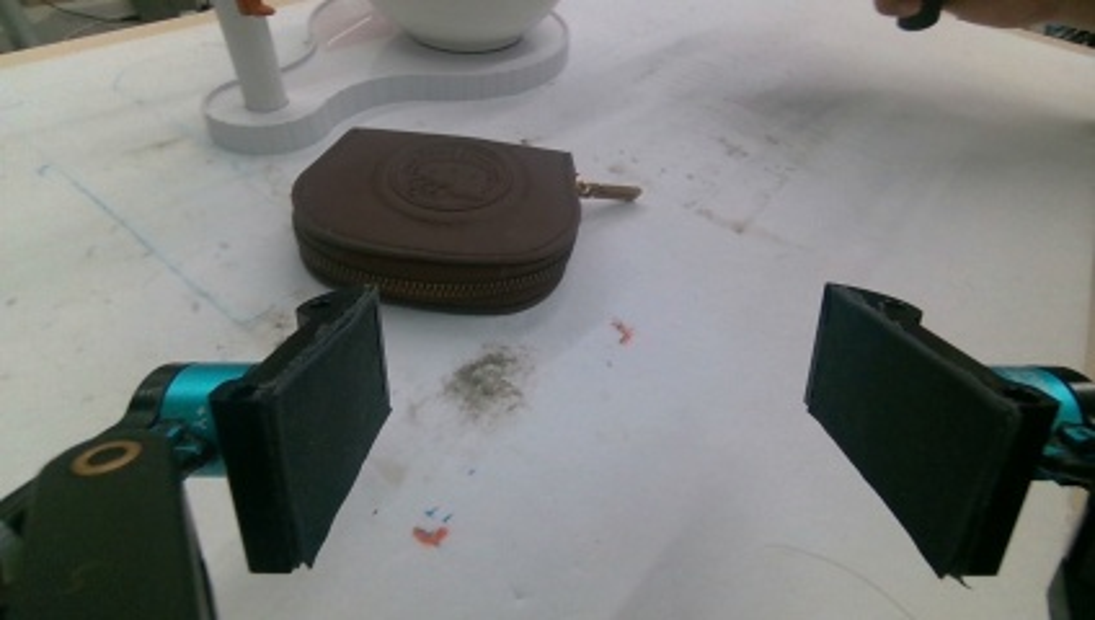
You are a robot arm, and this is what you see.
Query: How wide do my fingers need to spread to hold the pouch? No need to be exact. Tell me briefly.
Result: About 0.10 metres across.
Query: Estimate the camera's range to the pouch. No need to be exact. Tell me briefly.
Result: 0.20 metres from the camera.
